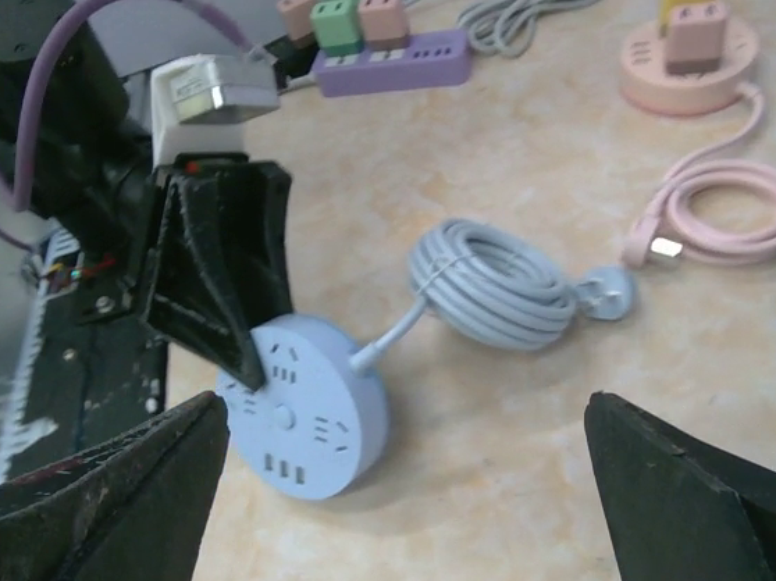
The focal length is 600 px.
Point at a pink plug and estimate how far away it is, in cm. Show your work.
Position in the image: (694, 41)
Edges: (665, 38), (725, 38)
Span in the image = 725 - 665 = 60 px
True span: about 4.4 cm
Depth = focal length * true span / span in the image = 600 * 4.4 / 60 = 44.0 cm
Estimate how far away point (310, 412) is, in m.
0.331
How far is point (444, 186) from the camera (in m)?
0.515
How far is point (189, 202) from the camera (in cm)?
30.9
